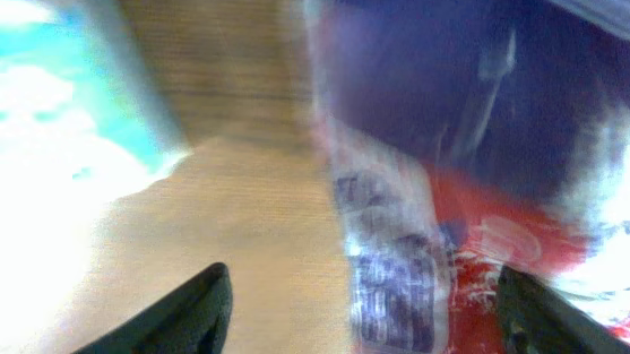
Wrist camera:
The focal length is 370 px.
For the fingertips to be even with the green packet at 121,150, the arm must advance 5.6 centimeters.
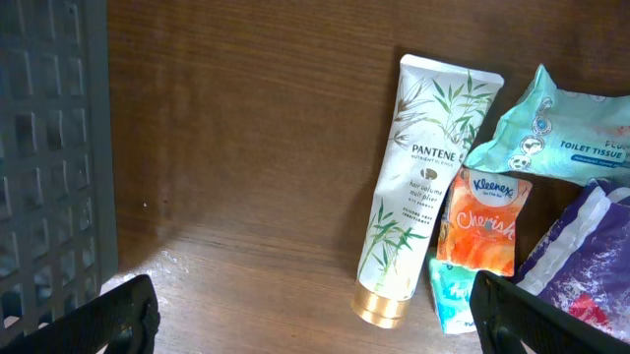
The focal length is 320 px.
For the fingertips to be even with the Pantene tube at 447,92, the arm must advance 16.8 centimeters.
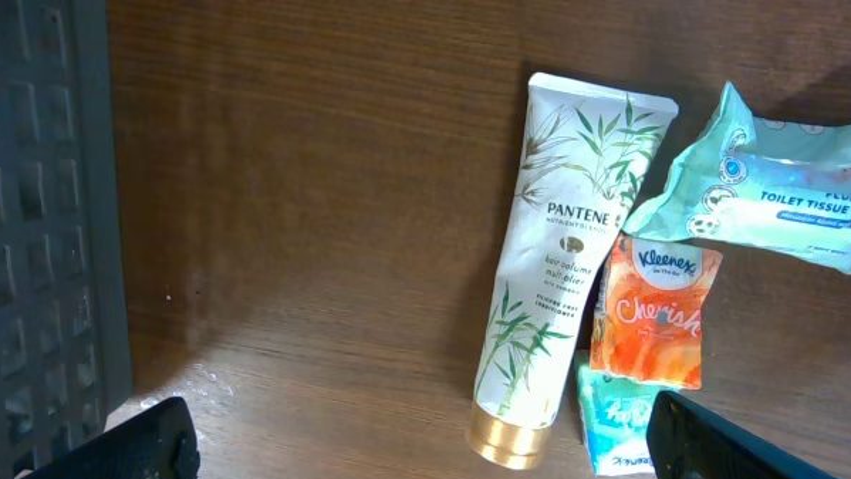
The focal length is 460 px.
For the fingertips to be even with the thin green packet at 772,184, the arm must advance 13.3 centimeters.
